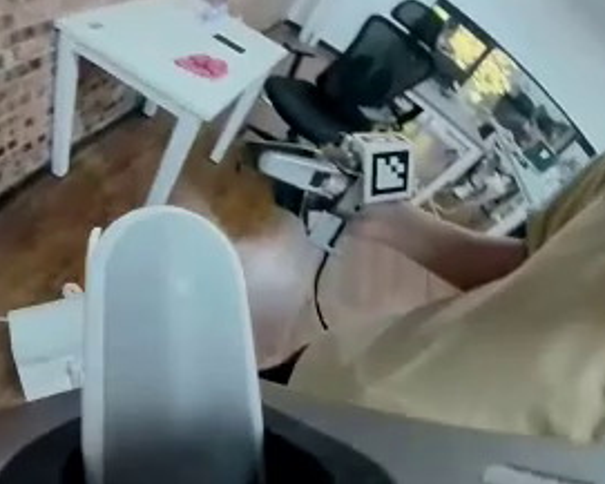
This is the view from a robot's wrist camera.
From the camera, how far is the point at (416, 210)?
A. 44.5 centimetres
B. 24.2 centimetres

A

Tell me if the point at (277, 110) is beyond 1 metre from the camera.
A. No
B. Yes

B

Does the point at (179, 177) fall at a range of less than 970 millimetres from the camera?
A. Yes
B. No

B

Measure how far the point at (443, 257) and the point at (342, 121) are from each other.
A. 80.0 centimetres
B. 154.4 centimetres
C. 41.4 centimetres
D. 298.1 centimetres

B

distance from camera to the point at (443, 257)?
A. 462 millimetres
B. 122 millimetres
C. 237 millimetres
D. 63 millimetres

A

